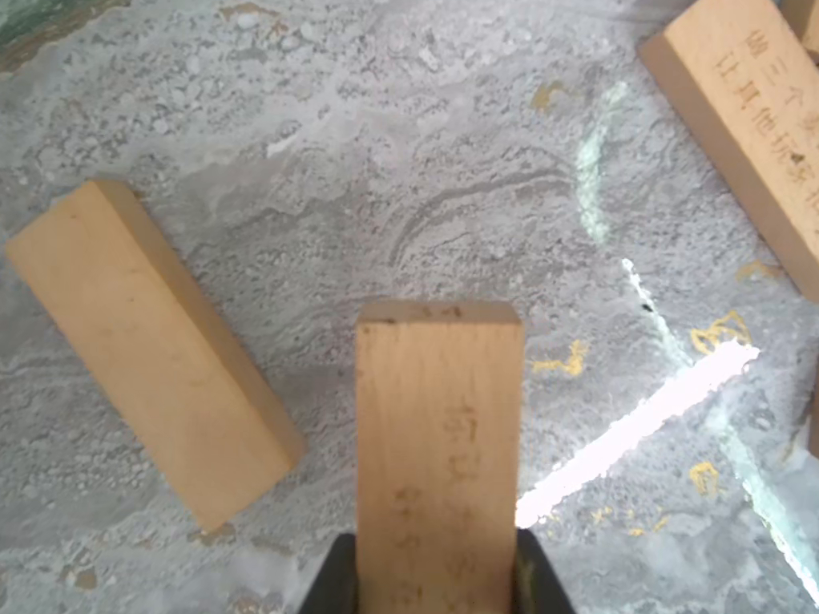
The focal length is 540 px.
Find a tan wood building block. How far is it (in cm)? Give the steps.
Pixel: (97, 264)
Opposite edges: (55, 204), (261, 494)
Size in the image = √((261 − 55)² + (494 − 204)²) = 356 px
Physical size ≈ 7.4 cm
Depth = focal length × physical size ÷ size in the image = 540 × 7.4 ÷ 356 = 11.2 cm
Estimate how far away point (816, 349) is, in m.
0.141
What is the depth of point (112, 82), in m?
0.130
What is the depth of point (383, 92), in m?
0.133
